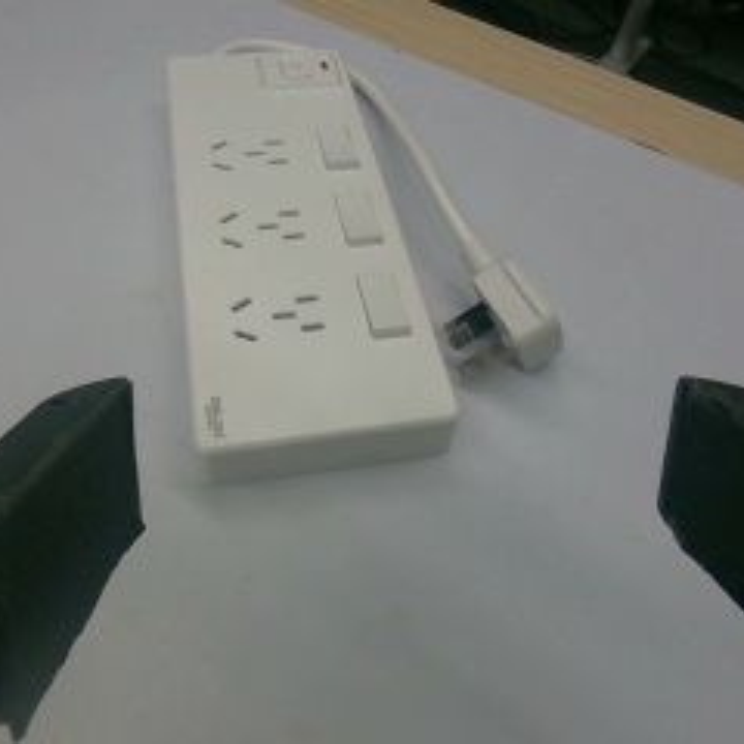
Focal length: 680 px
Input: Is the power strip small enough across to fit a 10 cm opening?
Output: yes
